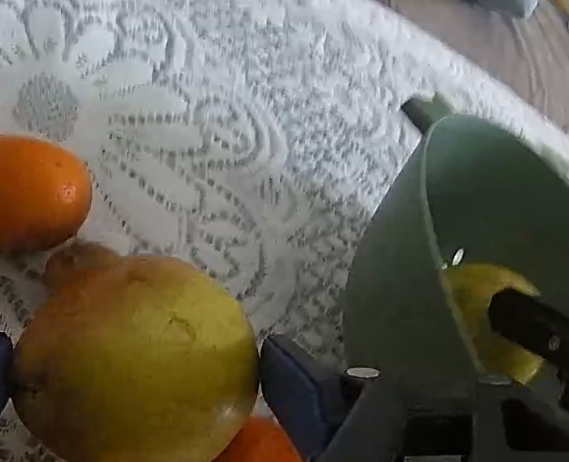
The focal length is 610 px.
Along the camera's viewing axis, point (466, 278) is 24.9cm out.
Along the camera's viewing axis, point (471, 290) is 24.1cm out.
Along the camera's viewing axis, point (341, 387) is 11.5cm out.
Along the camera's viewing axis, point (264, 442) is 17.4cm out.
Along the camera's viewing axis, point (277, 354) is 13.5cm out.
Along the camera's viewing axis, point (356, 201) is 32.9cm out.
